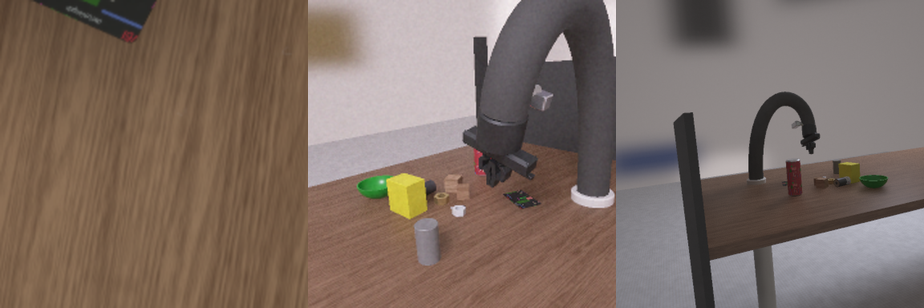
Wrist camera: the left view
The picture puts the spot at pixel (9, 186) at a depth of 0.261 m.
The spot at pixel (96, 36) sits 0.262 m from the camera.
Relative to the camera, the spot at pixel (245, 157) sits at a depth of 0.238 m.
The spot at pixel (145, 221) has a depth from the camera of 0.244 m.
